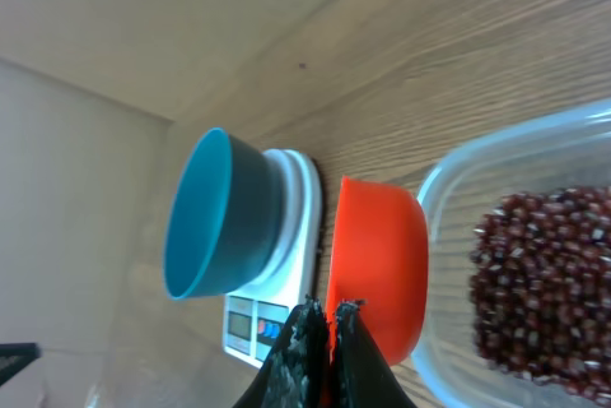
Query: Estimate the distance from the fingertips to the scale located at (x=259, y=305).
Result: It's 34.2 centimeters.
